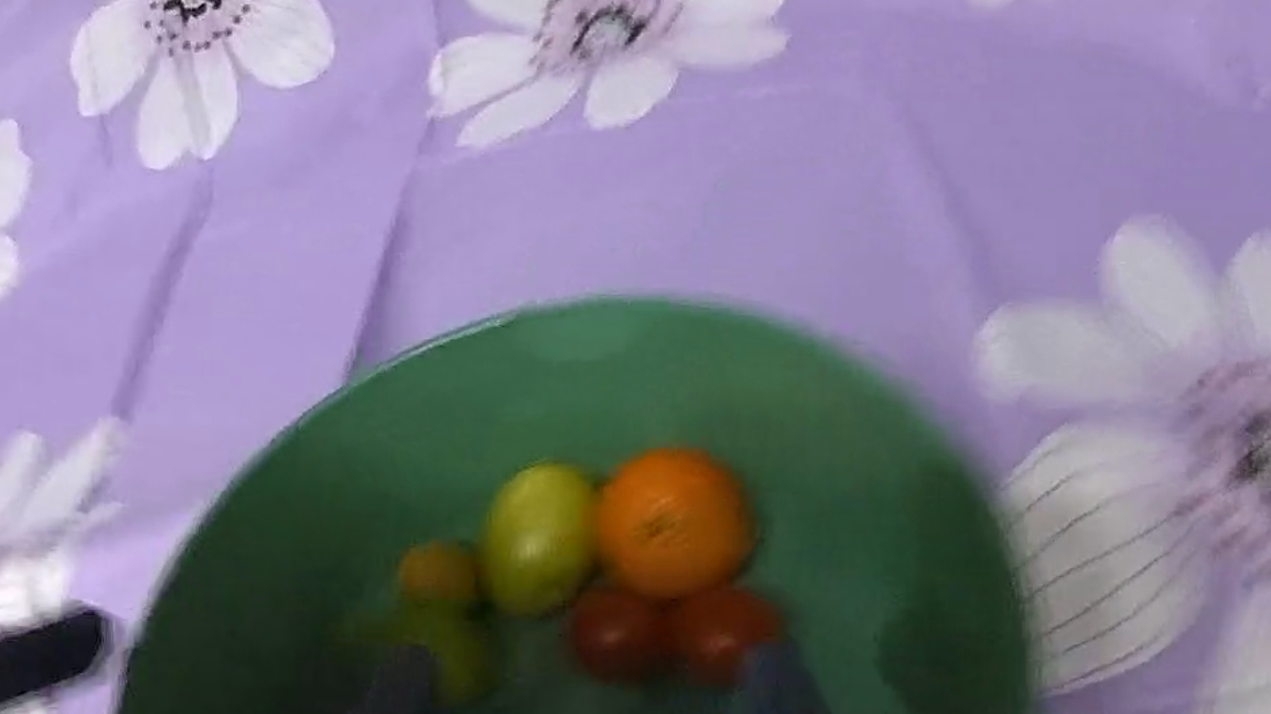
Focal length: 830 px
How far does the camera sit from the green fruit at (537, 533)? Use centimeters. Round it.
Approximately 24cm.
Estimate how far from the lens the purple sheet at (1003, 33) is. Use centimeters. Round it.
Approximately 42cm.
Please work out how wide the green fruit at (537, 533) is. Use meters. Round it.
Approximately 0.03m.
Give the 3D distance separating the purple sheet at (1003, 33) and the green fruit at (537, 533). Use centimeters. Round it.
Approximately 43cm.
